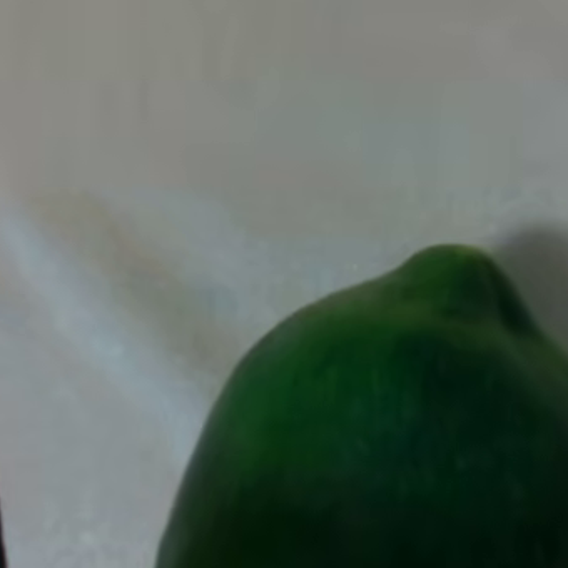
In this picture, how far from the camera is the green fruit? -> Approximately 0.13 meters.
